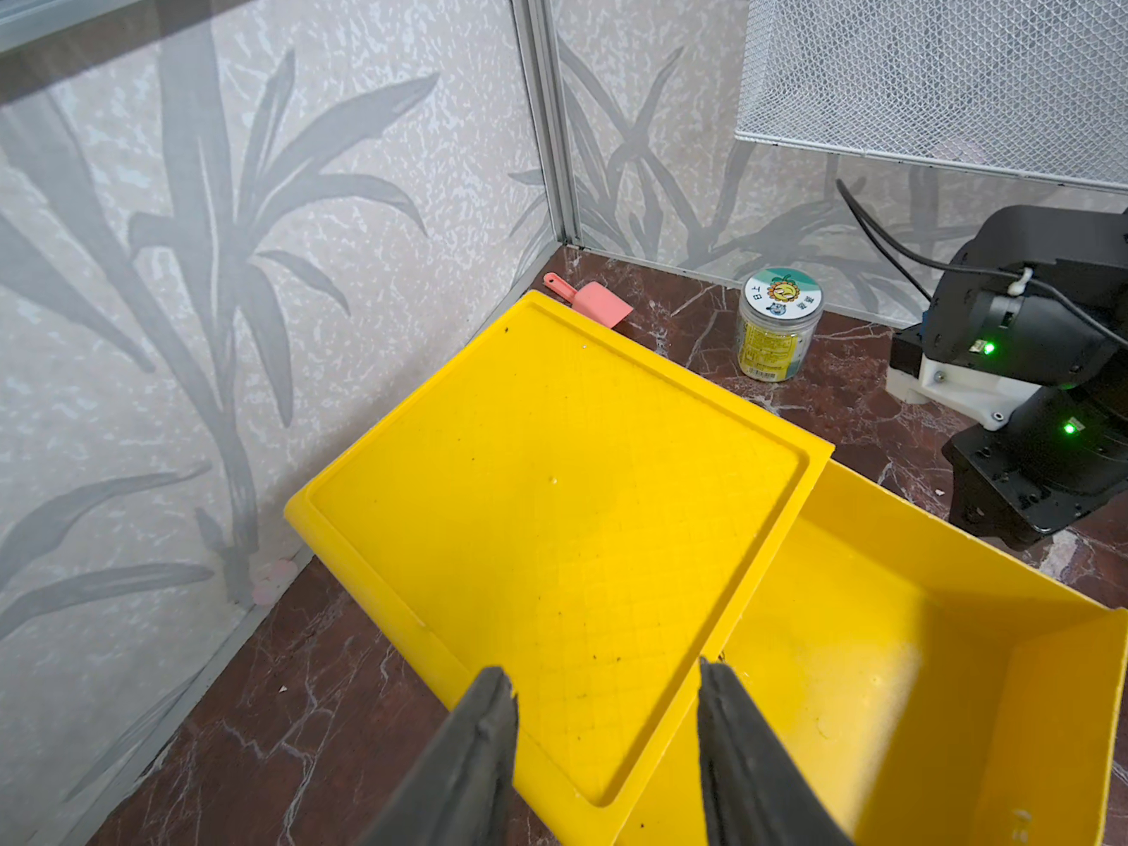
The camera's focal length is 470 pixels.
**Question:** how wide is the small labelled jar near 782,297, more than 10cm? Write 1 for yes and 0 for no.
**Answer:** 0

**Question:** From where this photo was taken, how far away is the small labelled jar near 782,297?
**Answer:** It's about 0.487m away.

